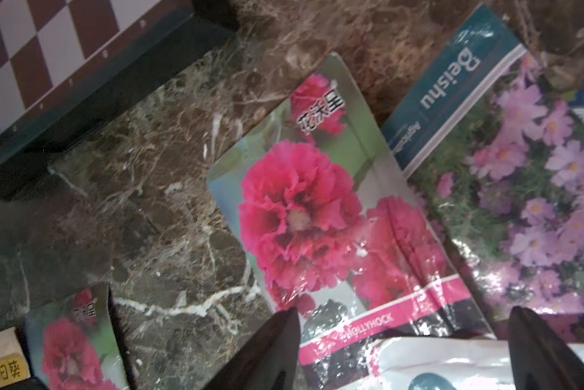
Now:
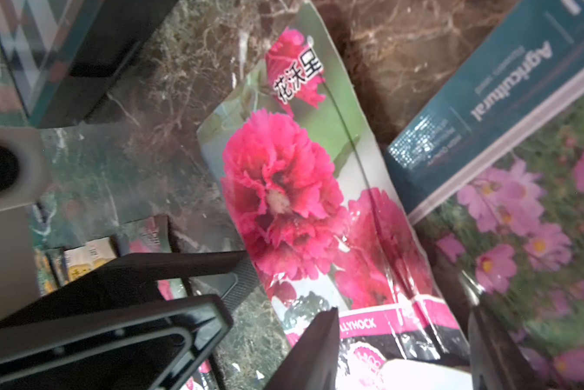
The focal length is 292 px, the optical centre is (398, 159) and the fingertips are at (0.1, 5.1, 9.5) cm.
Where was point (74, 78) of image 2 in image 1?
[22, 153]
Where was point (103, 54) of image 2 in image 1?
[64, 131]
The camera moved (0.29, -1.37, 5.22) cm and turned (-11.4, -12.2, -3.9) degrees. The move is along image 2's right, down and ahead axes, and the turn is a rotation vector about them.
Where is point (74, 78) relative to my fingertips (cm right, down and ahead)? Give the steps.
Same point in image 1: (22, 153)
Lens distortion: small
Corrected for the turn = (22, 153) rotated by (11.4, 12.2, 3.9) degrees = (148, 82)
Disparity in x = 148 - 74 = 74 px
Pixels from centre = 148 - 398 = -250 px
Depth = (focal length · move right - pixels from centre · move ahead) / disparity = (292 · 0.29 - (-250) · 5.22) / 74 = (84.68 - (-1305)) / 74 = 1389.68 / 74 = 18.8 cm
Right of the camera ≈ -20.9 cm
Down from the camera ≈ -4.9 cm
From the fingertips = (right, down, depth) - fingertips = (-20.9, -4.9, 18.8) - (0.1, 5.1, 9.5) = (-21.0, -10.0, 9.3) cm
Would closing now pinch that exact spot? no
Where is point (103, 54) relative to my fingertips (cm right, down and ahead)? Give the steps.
Same point in image 1: (64, 131)
Lens distortion: small
Corrected for the turn = (64, 131) rotated by (11.4, 12.2, 3.9) degrees = (175, 63)
Disparity in x = 175 - 103 = 72 px
Pixels from centre = 175 - 398 = -223 px
Depth = (focal length · move right - pixels from centre · move ahead) / disparity = (292 · 0.29 - (-223) · 5.22) / 72 = (84.68 - (-1164.06)) / 72 = 1248.74 / 72 = 17.3 cm
Right of the camera ≈ -17.5 cm
Down from the camera ≈ -5.8 cm
From the fingertips = (right, down, depth) - fingertips = (-17.5, -5.8, 17.3) - (0.1, 5.1, 9.5) = (-17.6, -10.9, 7.8) cm
Would closing now pinch that exact spot? no
